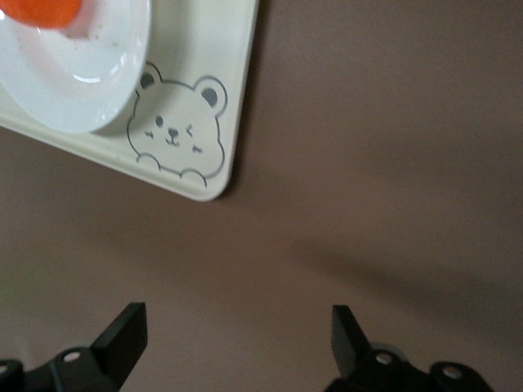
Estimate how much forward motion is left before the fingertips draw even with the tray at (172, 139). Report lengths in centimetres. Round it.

approx. 14 centimetres

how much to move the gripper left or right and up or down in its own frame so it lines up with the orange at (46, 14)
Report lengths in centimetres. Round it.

17 centimetres to the left; 20 centimetres up

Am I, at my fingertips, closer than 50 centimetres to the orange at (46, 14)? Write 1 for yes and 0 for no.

1

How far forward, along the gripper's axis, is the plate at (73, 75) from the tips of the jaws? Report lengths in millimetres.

approx. 169 millimetres

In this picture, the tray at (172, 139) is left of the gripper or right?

left

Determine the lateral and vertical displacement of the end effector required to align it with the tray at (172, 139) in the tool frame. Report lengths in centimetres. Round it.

7 centimetres to the left; 10 centimetres up

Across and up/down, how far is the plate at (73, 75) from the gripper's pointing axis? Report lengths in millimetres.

176 millimetres to the left; 163 millimetres up

